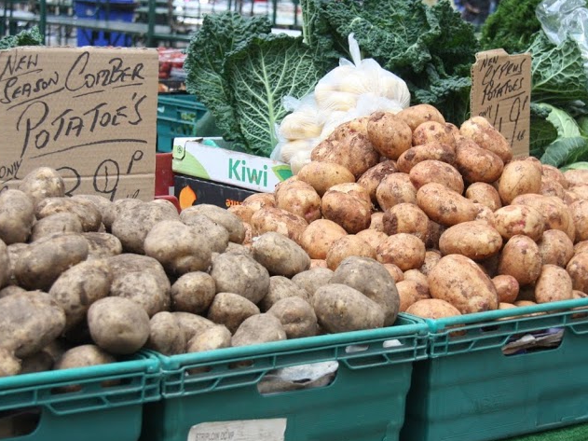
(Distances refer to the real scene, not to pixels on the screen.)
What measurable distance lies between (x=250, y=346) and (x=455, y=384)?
1.78ft

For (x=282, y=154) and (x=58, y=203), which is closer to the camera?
(x=58, y=203)

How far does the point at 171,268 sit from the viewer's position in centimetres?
210

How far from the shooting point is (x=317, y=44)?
433 centimetres

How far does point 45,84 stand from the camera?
2762mm

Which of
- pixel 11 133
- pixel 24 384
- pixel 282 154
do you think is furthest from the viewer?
pixel 282 154

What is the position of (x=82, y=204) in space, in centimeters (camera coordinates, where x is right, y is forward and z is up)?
(-47, 224, 4)

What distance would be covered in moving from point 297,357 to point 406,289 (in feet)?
1.96

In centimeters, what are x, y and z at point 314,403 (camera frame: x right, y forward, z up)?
(4, 194, -35)

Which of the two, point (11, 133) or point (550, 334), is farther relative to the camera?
point (11, 133)

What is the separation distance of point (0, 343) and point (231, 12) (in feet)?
9.74

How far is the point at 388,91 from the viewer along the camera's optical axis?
12.3 ft

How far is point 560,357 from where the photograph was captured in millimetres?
2293

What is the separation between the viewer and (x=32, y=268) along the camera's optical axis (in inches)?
74.6

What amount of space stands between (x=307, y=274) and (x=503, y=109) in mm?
1520

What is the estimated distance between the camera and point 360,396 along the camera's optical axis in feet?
6.55

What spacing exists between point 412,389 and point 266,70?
92.1 inches

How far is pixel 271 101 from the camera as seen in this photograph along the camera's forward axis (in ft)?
13.8

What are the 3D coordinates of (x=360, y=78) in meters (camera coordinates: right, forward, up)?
(0.25, 3.75, 0.53)

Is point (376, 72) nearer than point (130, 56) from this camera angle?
No

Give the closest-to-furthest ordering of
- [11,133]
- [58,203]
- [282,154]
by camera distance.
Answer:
[58,203], [11,133], [282,154]

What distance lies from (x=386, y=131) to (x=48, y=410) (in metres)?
1.57

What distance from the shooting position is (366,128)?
307cm
